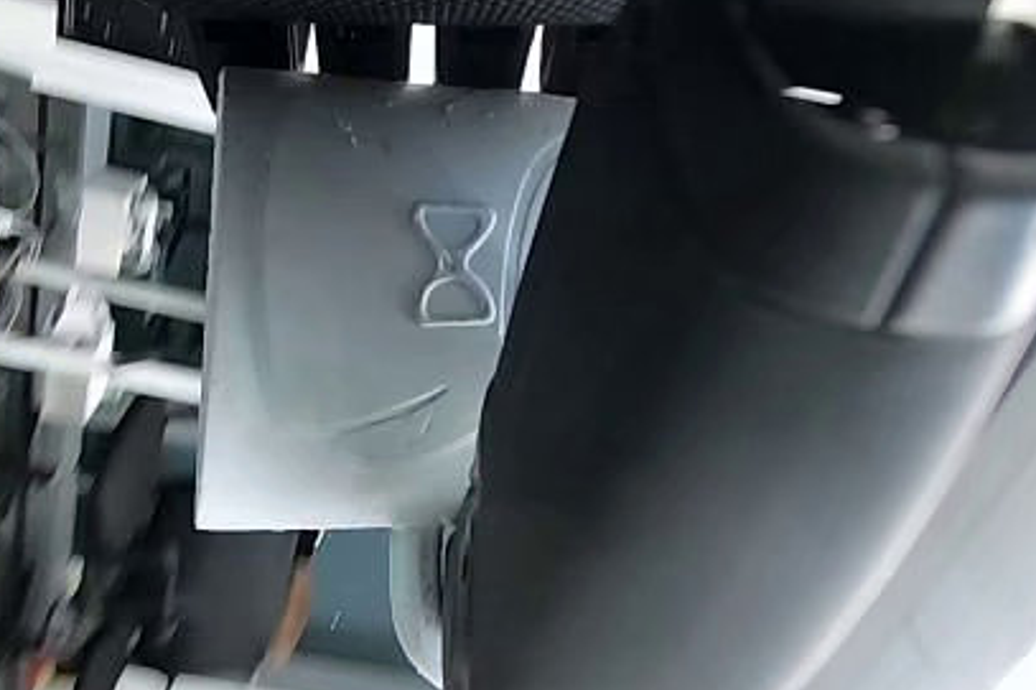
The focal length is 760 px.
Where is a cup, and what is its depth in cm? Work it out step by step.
Pixel: (367, 283)
Edge pixels: (367, 527), (396, 80)
Size in pixels = √((396 − 367)² + (527 − 80)²) = 448 px
Actual size ≈ 6.1 cm
Distance from the camera = focal length × actual size / size in pixels = 760 × 6.1 / 448 = 10.3 cm
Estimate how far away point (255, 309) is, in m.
0.101
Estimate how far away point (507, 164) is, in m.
0.099
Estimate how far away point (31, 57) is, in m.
1.552
